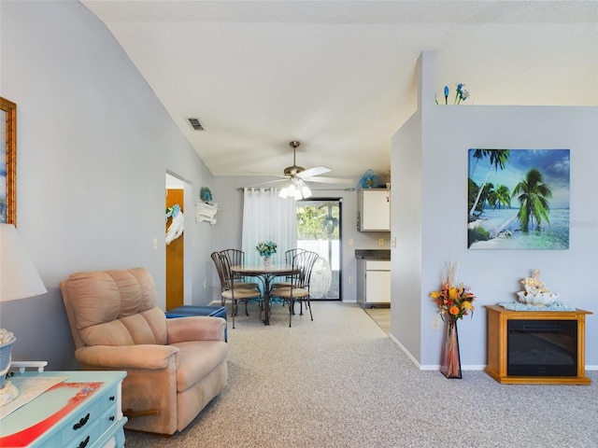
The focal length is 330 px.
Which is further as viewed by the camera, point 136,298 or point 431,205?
point 431,205

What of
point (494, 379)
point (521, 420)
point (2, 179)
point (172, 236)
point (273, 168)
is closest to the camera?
point (2, 179)

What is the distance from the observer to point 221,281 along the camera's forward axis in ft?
16.1

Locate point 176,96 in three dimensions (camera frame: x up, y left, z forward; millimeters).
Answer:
(1408, 1357, 3643)

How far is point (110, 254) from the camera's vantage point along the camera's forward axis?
279 cm

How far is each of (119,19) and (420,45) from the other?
2.56 metres

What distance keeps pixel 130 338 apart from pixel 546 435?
271 cm

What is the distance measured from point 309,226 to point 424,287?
3.35 metres

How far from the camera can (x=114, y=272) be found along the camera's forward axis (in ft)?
7.72

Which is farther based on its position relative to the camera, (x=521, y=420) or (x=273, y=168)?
(x=273, y=168)

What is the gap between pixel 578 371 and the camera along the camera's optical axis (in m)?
2.74

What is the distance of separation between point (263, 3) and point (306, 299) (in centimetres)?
392

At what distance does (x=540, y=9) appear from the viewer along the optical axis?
8.73ft

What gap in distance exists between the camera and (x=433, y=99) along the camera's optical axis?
3059 mm

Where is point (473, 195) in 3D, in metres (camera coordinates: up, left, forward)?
(0.26, -1.60, 3.02)

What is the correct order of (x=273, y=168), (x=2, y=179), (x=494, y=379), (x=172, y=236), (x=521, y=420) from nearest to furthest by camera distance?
(x=2, y=179) → (x=521, y=420) → (x=494, y=379) → (x=172, y=236) → (x=273, y=168)

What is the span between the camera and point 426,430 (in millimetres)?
2053

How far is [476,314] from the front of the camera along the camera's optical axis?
3.03 metres

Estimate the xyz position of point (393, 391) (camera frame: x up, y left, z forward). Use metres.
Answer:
(-1.31, -0.74, 2.58)

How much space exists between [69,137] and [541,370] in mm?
4080

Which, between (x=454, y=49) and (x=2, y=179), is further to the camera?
(x=454, y=49)

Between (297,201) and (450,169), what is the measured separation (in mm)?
3447

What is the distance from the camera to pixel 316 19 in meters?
2.69
